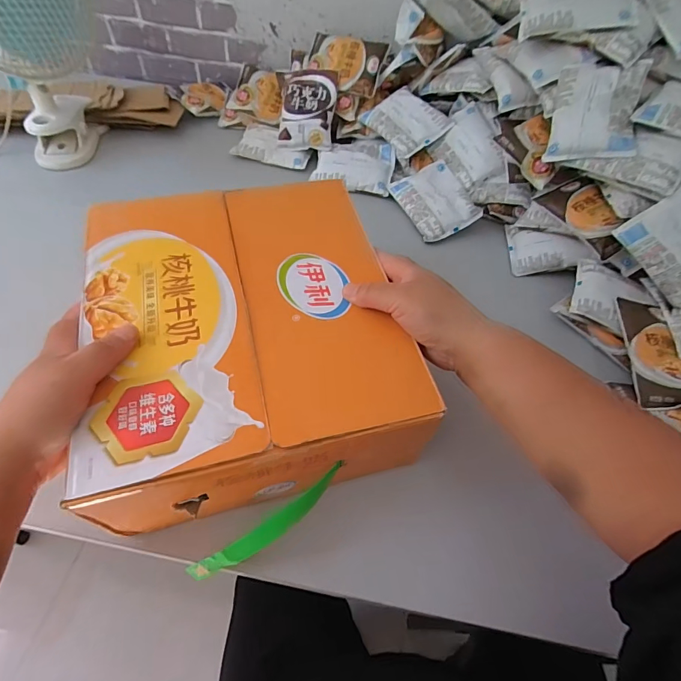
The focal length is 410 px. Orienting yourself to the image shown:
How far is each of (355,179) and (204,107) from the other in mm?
315

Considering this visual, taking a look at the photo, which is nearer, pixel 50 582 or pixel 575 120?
pixel 575 120

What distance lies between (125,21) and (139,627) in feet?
4.155

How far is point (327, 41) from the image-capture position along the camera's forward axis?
2.188 ft

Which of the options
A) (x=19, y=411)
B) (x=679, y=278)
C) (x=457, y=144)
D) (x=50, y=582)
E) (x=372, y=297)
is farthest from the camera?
(x=50, y=582)

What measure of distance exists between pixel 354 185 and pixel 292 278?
1.035 feet

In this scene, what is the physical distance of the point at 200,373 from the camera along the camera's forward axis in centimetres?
32.5

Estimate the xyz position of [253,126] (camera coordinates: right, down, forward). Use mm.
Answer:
(-151, -371, 719)

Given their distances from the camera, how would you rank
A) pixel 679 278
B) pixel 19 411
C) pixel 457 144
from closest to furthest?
pixel 19 411
pixel 679 278
pixel 457 144

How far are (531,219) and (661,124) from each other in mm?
164

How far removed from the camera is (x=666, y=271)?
44.9 cm

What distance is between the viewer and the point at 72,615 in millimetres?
933

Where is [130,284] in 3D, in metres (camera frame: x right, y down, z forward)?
(-0.188, -0.050, 0.372)

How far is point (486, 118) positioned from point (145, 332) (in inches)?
22.68

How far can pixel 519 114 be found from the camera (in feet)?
1.996

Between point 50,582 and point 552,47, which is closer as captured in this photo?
point 552,47

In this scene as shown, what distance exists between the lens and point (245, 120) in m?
0.734

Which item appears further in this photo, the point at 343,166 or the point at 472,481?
the point at 343,166

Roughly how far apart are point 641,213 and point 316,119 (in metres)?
0.467

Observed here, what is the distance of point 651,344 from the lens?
0.444m

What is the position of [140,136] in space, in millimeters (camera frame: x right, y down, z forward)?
(-341, -347, 706)

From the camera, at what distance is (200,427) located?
0.983ft

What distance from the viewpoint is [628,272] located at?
0.505 metres
